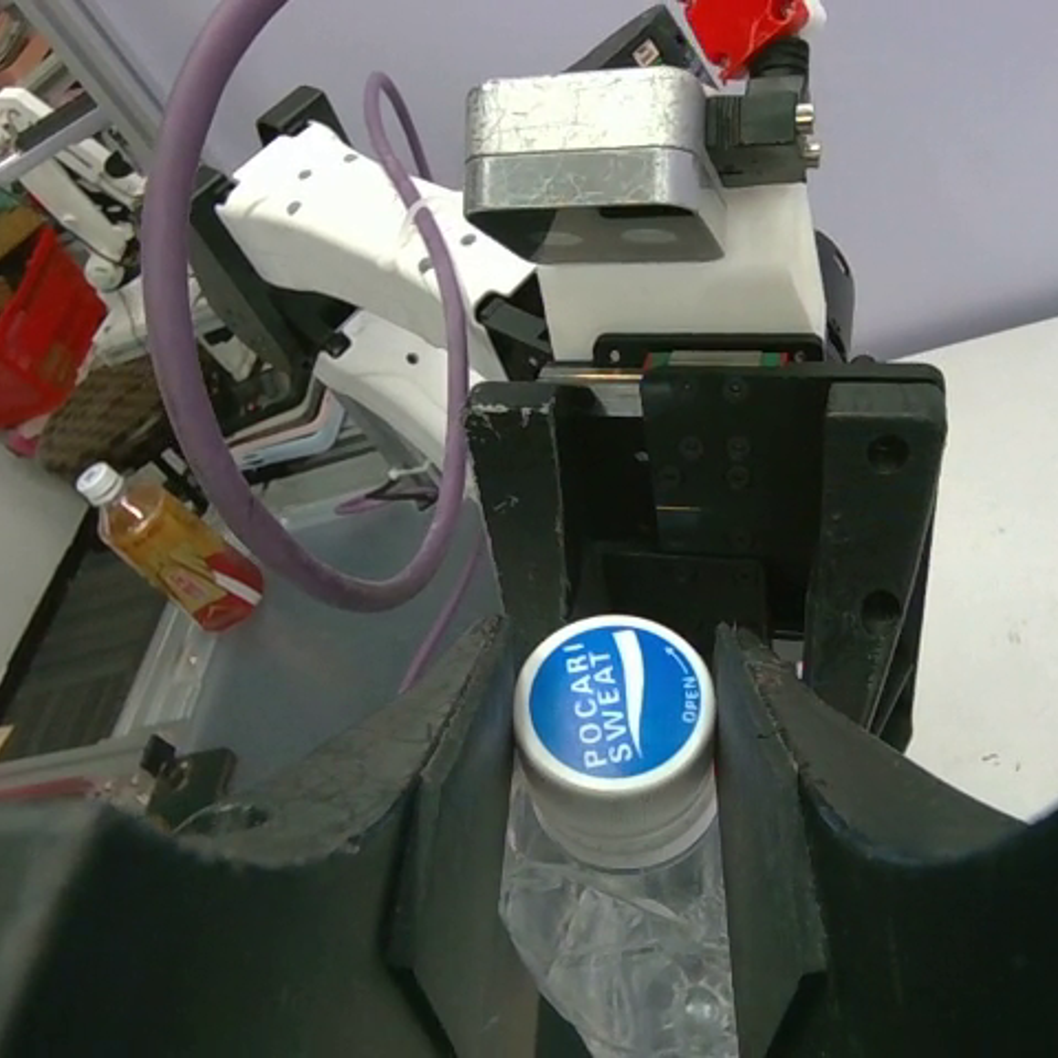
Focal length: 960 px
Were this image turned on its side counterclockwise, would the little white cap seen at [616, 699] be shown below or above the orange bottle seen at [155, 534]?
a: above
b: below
a: above
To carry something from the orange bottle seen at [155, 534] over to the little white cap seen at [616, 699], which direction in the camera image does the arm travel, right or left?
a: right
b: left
a: right
